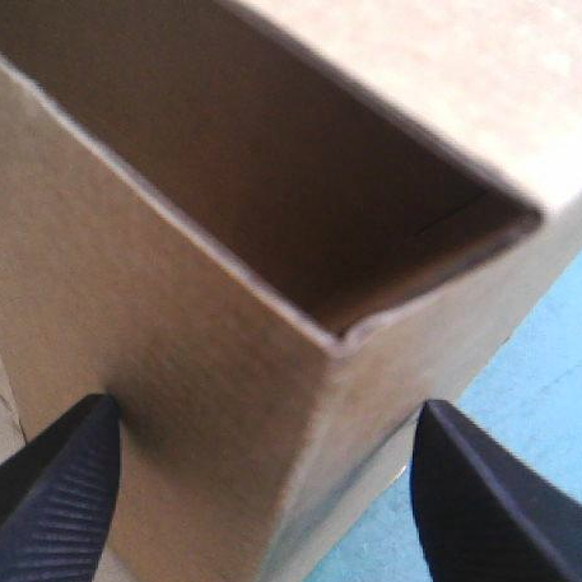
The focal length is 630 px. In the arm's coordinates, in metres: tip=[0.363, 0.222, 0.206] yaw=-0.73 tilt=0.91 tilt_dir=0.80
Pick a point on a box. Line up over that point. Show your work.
Box: at (240, 293)
Spot straight below the gripper: (241, 541)
Error right in the image ≈ -0.008 m
Error up in the image ≈ -0.002 m
Image right, in the arm's axes = (cos(yaw), sin(yaw)) = (cos(-0.73), sin(-0.73)) = (0.745, -0.667)
Image up, in the arm's axes = (-sin(yaw), cos(yaw)) = (0.667, 0.745)
Move = error right × image right + error up × image up = -0.008 × (0.745, -0.667) + (-0.002) × (0.667, 0.745) = (-0.007, 0.004) m
New position = tip + move = (0.363, 0.222) + (-0.007, 0.004) = (0.356, 0.226) m
Length of the move = √((-0.007)² + 0.004²) = 0.008 m
Lined up before moving (within 0.02 m)? 0.008 < 0.02, so yes
